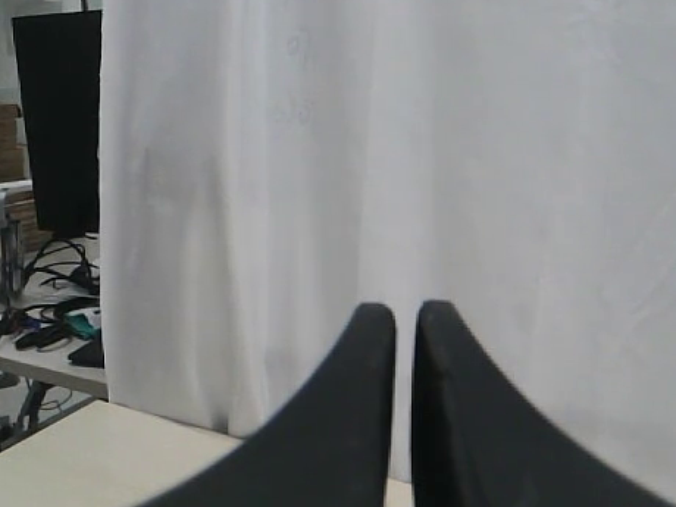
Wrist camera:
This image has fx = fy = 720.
**Question:** Is there a white curtain in view? Write 1 for yes and 0 for no.
**Answer:** 1

**Question:** Estimate how far from the lens the point at (210, 27) is. I need it in m. Reply in plain English.
**Answer:** The point at (210, 27) sits about 0.777 m away.

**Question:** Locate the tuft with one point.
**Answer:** I'd need a view that shows the tuft, and this one doesn't.

